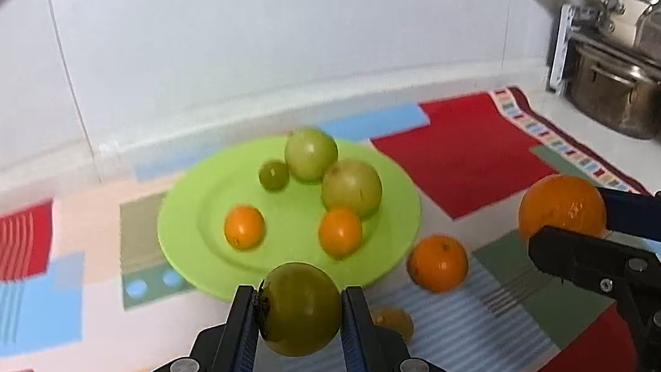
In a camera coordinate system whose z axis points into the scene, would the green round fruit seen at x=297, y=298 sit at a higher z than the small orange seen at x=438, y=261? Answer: no
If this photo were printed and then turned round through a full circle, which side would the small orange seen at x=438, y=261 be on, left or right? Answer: right
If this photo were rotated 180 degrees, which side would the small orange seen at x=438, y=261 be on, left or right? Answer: left
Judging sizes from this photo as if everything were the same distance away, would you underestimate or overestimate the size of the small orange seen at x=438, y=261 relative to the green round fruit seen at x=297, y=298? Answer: underestimate
